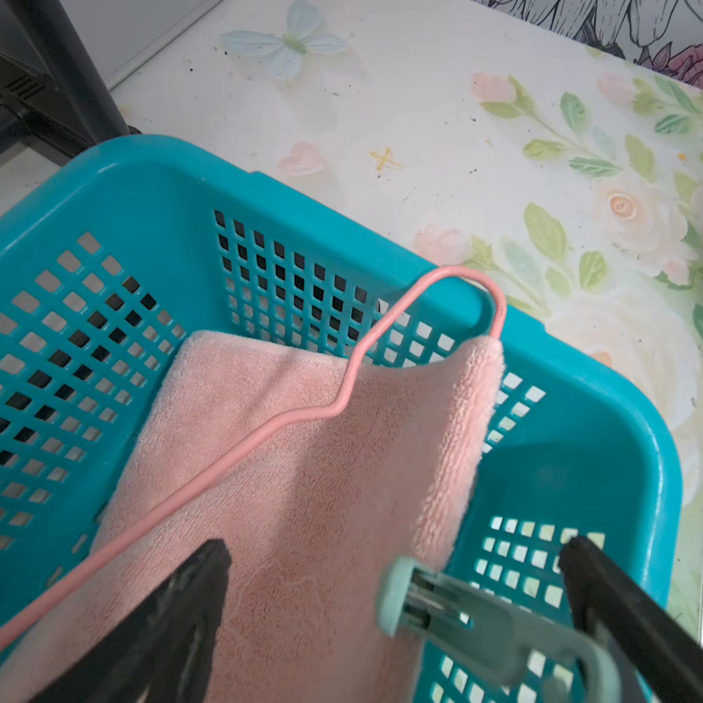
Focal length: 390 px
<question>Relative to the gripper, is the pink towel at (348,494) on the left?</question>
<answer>Yep.</answer>
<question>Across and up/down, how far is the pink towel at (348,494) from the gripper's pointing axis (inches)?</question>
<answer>Left: 0.9 in and down: 1.8 in.</answer>
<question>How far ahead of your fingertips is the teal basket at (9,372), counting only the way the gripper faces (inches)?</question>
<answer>Approximately 3.0 in.</answer>
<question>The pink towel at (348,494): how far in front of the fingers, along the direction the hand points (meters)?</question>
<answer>Approximately 0.063 m.</answer>
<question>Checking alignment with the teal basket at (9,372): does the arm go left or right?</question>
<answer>Left.</answer>
